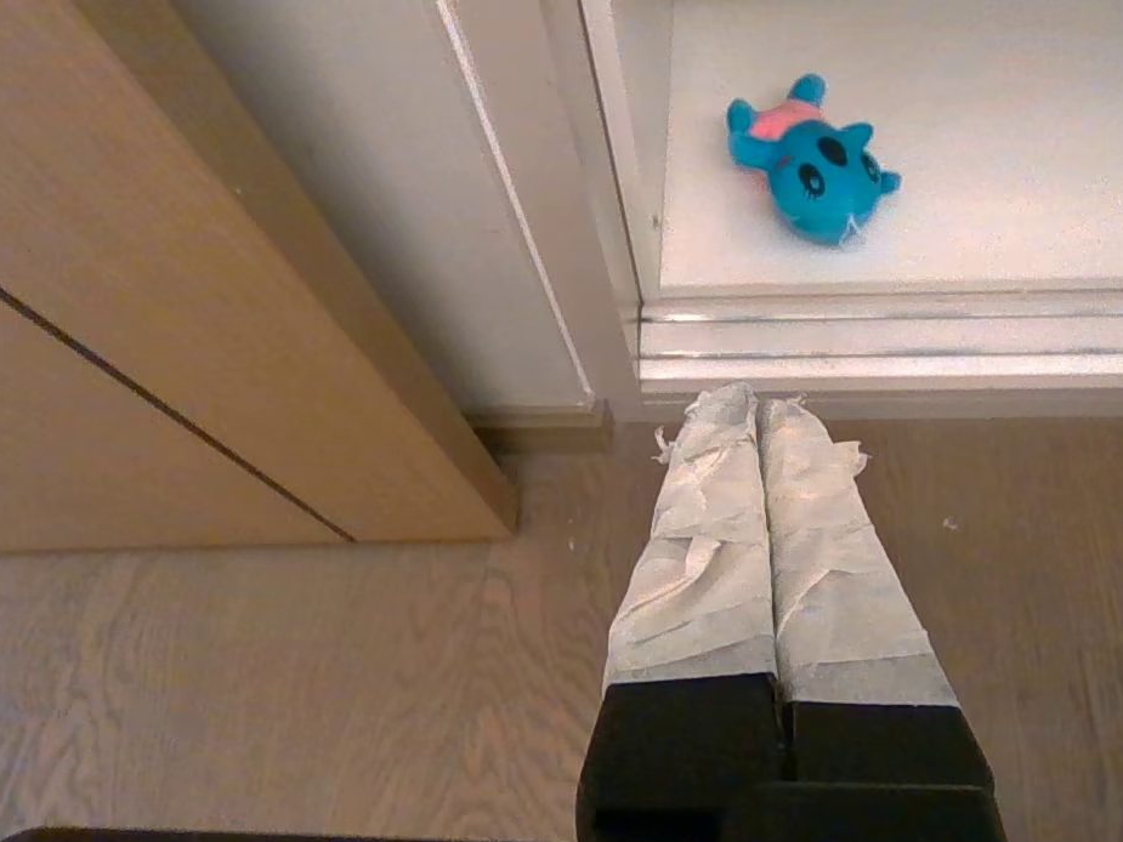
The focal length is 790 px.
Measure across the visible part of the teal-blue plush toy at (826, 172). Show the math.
Physical size: about 13.9 cm
Edge pixels: (772, 108), (867, 220)
Size in the image = sqrt((867 - 772)^2 + (220 - 108)^2) = 147 px
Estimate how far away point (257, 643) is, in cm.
70.4
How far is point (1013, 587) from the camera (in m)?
0.670
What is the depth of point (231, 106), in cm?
32.3
